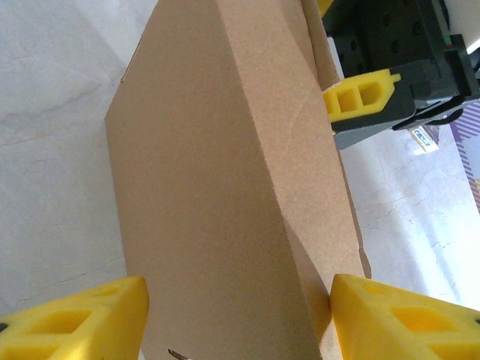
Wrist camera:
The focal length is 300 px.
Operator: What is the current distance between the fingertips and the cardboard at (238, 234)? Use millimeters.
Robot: 18 millimeters
